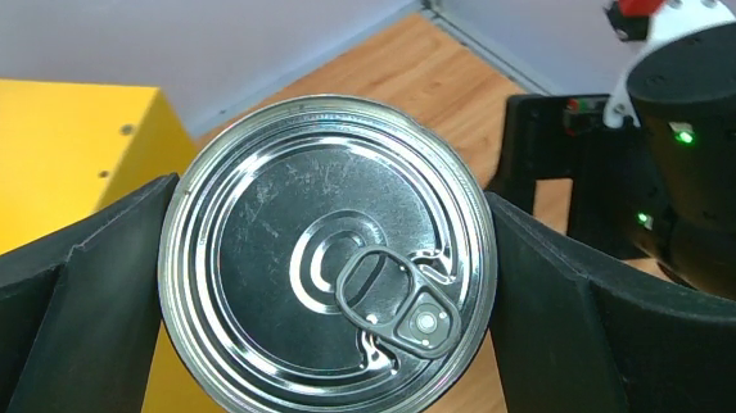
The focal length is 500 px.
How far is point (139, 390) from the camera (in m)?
0.110
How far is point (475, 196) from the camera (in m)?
0.122
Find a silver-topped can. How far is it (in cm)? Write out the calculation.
Pixel: (274, 231)
Edges: (158, 265), (497, 265)
Size in pixels = 497 − 158 = 339 px
Real size ≈ 8.1 cm
Distance from the camera = focal length × real size ÷ size in pixels = 500 × 8.1 ÷ 339 = 11.9 cm
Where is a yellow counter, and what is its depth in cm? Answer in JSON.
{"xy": [30, 141], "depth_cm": 31.6}
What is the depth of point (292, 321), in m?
0.112
